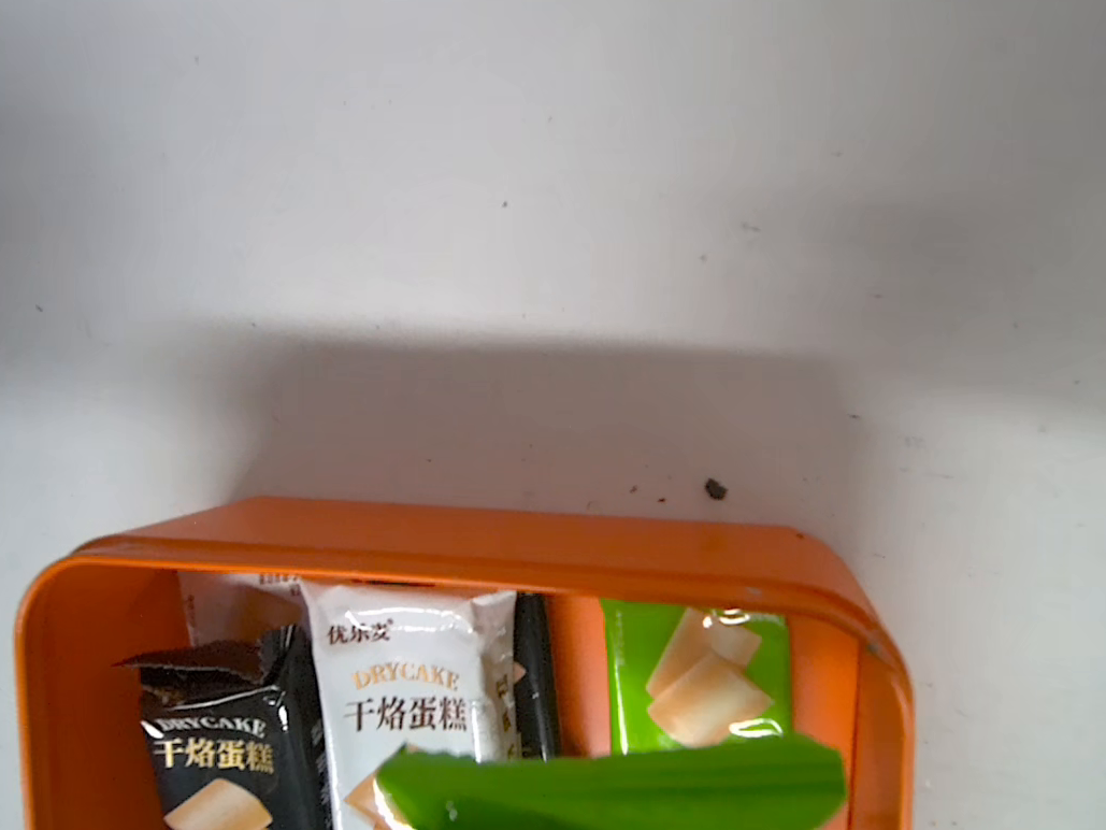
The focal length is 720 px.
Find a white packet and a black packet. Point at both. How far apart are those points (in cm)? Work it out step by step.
White packet: at (400, 643), depth ≈ 16.3 cm
Black packet: at (228, 697), depth ≈ 17.0 cm
Gap in the image plane ≈ 4.5 cm
Depth gap = 17.0 - 16.3 = 0.7 cm
Distance = sqrt(gap in the image plane^2 + depth gap^2) = sqrt(4.5^2 + 0.7^2) = 4.6 cm
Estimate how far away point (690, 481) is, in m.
0.184
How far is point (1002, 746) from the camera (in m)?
0.179
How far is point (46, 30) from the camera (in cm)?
19.8
